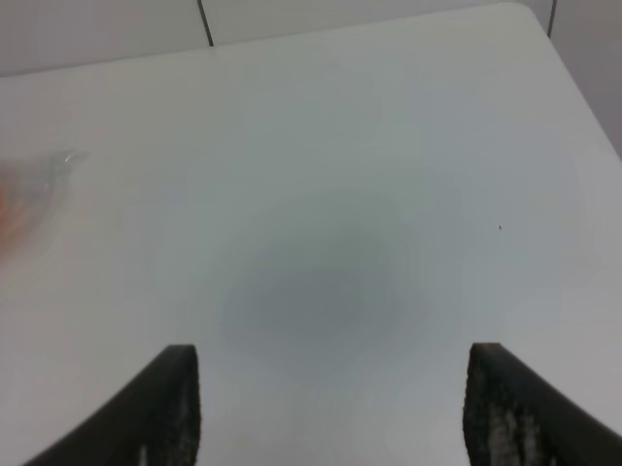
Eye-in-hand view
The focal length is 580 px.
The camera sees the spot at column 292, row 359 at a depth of 0.407 metres.
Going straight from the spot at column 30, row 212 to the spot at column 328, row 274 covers 0.285 metres.
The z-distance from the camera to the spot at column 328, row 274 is 0.451 metres.
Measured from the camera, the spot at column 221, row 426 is 0.381 metres away.
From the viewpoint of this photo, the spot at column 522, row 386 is 0.096 metres away.
